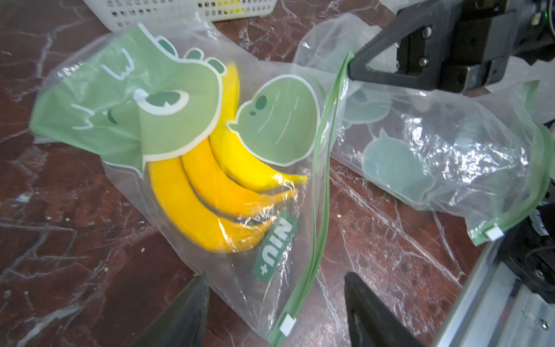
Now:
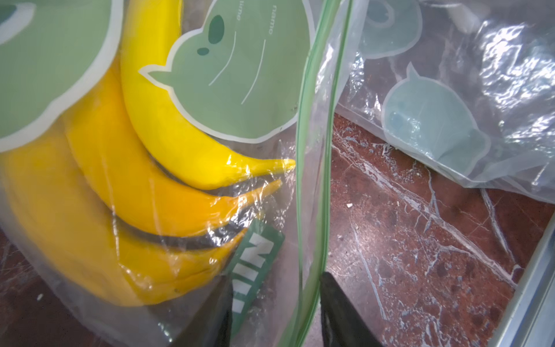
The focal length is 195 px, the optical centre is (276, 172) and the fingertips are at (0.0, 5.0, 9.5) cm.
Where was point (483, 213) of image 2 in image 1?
[435, 232]
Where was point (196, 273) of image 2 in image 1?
[252, 236]
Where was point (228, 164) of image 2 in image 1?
[269, 175]
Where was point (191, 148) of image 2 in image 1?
[249, 165]
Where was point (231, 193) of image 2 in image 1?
[270, 193]
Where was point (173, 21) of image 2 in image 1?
[237, 97]
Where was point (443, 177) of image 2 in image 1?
[404, 204]
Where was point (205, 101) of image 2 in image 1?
[255, 142]
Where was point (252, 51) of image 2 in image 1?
[283, 119]
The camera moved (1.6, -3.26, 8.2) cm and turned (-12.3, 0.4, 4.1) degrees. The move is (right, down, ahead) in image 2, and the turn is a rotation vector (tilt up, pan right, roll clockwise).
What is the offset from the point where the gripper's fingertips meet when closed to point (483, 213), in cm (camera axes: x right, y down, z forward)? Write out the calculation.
In image 1: (435, 232)
Lens distortion: small
With the camera's turn undone = (435, 232) rotated by (12.3, -0.4, -4.1) degrees = (430, 177)
Parallax in x = 430 - 483 = -53 px
Pixels from centre = 430 - 276 = 154 px
Depth = (focal length * move right - pixels from centre * move ahead) / parallax = (195 * 1.6 - 154 * 8.2) / (-53) = (312 - 1262.8) / (-53) = -950.8 / (-53) = 17.9 cm
Right of the camera ~ 19.1 cm
Down from the camera ~ 3.5 cm
From the fingertips = (right, down, depth) - fingertips = (19.1, 3.5, 17.9) - (0.0, 5.0, 9.5) = (19.1, -1.5, 8.4) cm
Between the fingers? no
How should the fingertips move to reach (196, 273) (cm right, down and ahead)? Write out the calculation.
In image 1: (252, 236)
Lens distortion: small
With the camera's turn undone = (252, 236) rotated by (12.3, -0.4, -4.1) degrees = (255, 194)
Parallax in y = 194 - 273 = -79 px
Pixels from centre = 194 - 172 = 22 px
Depth = (focal length * move down - pixels from centre * move ahead) / parallax = (195 * (-3.26) - 22 * 8.2) / (-79) = (-635.7 - 180.4) / (-79) = -816.1 / (-79) = 10.3 cm
Right of the camera ~ -4.2 cm
Down from the camera ~ 5.0 cm
From the fingertips = (right, down, depth) - fingertips = (-4.2, 5.0, 10.3) - (0.0, 5.0, 9.5) = (-4.2, 0.0, 0.8) cm
Between the fingers? maybe
